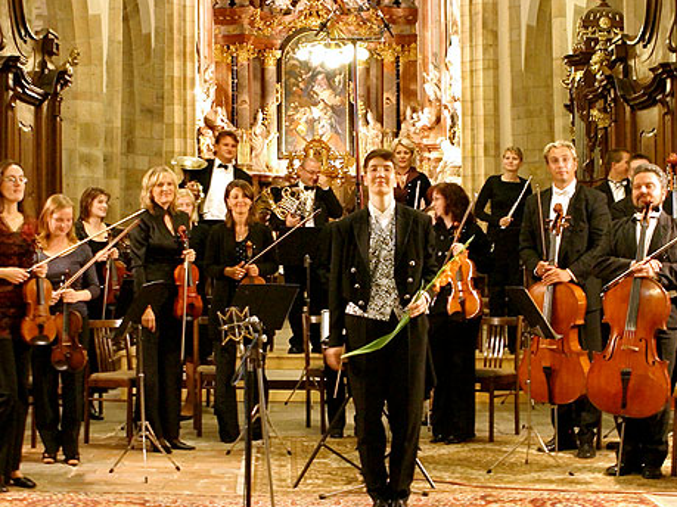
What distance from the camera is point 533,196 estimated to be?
821 centimetres

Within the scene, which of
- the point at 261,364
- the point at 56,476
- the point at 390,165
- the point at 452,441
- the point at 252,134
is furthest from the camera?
the point at 252,134

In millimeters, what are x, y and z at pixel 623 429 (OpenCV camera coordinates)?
(1552, 961, 7330)

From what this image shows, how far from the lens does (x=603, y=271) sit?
747 cm

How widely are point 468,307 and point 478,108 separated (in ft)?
47.5

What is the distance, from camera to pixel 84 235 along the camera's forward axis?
32.8 feet

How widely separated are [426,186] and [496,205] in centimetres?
127

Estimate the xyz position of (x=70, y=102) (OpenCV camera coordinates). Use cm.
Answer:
(-379, -214, 1881)

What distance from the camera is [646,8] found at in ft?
48.3

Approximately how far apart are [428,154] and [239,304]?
24.2 meters

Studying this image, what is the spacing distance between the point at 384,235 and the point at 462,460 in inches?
86.9

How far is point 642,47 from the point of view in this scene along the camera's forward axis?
1512cm

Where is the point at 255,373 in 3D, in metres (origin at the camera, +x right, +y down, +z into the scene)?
(-0.33, 0.48, 5.31)

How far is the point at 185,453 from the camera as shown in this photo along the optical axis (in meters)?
8.37

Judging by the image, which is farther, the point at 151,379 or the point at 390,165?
the point at 151,379

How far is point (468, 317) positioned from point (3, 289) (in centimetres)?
265

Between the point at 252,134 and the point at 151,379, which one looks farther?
the point at 252,134

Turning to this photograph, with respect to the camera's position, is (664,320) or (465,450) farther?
(465,450)

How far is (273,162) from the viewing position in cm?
3270

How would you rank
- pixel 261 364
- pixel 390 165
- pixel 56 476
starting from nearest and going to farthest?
pixel 261 364
pixel 390 165
pixel 56 476

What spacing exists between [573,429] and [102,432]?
3.28 metres

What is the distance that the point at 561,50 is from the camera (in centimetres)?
1872

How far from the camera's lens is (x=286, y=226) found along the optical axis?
1105cm
